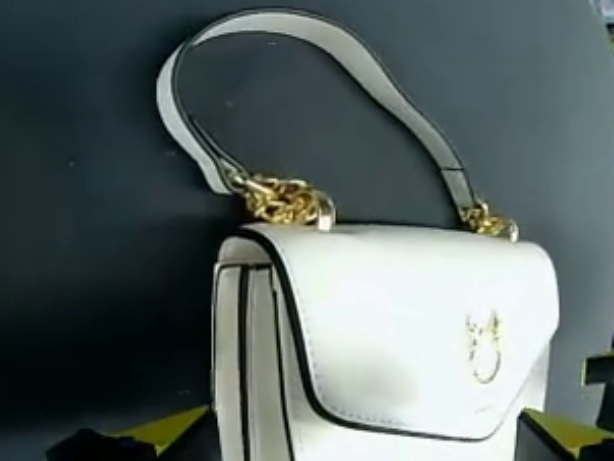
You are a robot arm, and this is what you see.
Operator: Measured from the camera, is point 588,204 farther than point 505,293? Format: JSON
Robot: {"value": true}
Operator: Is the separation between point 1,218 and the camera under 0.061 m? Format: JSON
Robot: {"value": false}
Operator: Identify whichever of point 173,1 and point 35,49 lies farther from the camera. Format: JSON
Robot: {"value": "point 173,1"}
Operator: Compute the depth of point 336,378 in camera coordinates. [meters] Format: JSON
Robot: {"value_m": 0.118}
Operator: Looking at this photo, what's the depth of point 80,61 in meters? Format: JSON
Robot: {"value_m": 0.123}
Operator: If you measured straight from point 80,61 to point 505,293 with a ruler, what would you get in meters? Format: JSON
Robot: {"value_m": 0.203}
